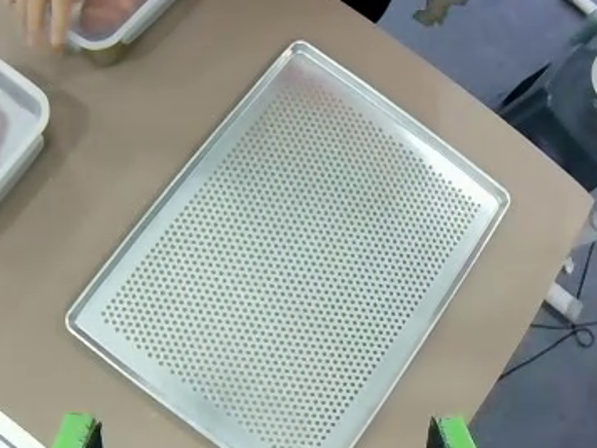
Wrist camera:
Camera-to-perforated metal tray at (275, 293) range (centimetres)? Leave out the unit.
61.2
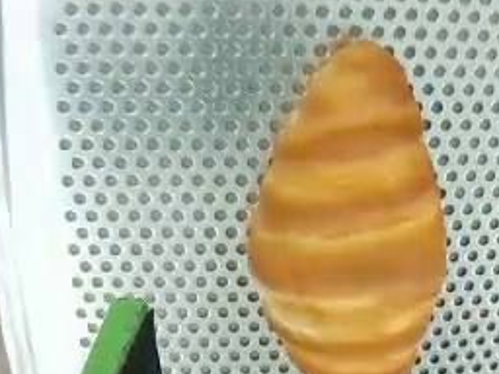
Camera-to-golden croissant at (345, 228) range (centimetres)? Leave out the unit.
22.4
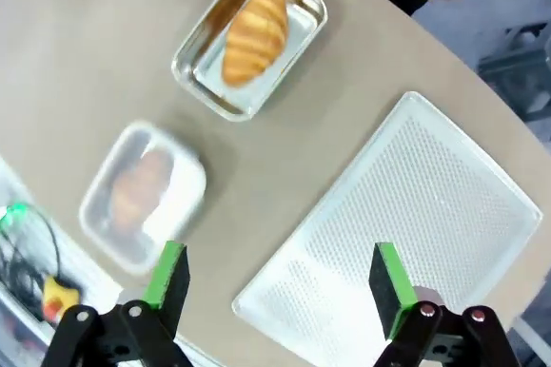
Camera-to-croissant at (256, 39) range (centimetres)? Leave out the unit.
40.3
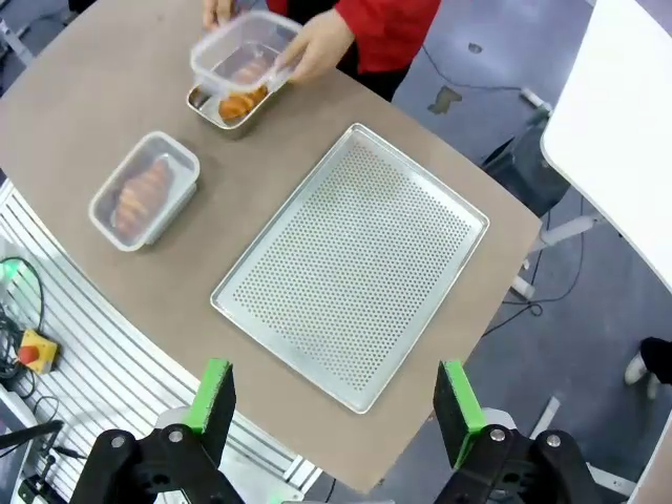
Camera-to-perforated metal tray at (339, 286) range (centimetres)? Leave out the unit.
61.0
